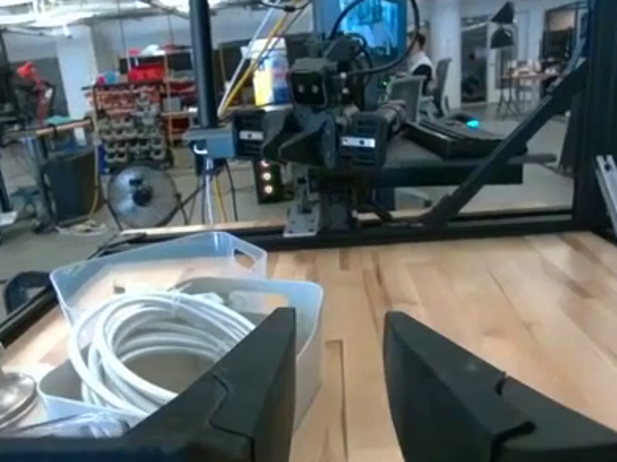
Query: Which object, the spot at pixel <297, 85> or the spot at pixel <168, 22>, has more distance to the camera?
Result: spot at pixel <168, 22>
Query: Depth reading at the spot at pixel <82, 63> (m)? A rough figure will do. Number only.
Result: 3.6
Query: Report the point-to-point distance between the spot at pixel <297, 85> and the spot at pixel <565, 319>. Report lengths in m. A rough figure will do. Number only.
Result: 0.3
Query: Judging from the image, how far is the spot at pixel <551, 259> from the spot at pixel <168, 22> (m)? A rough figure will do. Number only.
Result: 3.7
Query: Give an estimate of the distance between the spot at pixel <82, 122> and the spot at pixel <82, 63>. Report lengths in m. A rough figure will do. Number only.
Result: 0.5
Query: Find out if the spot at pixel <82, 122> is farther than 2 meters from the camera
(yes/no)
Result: yes
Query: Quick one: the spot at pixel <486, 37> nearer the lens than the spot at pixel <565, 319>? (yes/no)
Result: no
